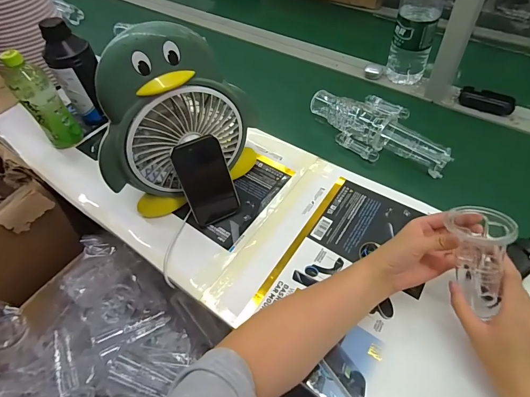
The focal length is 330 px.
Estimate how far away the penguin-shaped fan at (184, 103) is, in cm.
52.2
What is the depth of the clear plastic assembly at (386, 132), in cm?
66.9
